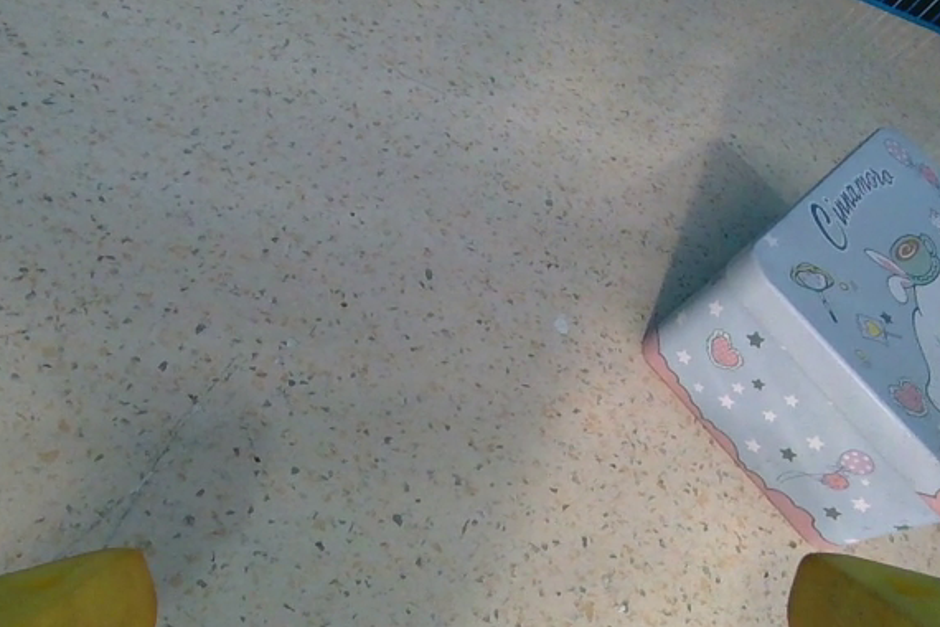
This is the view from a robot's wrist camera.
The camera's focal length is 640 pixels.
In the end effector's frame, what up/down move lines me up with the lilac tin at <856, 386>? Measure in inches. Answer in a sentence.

The gripper's vertical error to the lilac tin at <856, 386>, expressed in its own frame, is 1.6 inches down.

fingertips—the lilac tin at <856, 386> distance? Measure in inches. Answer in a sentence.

The lilac tin at <856, 386> is located 7.7 inches from the end effector's fingertips.

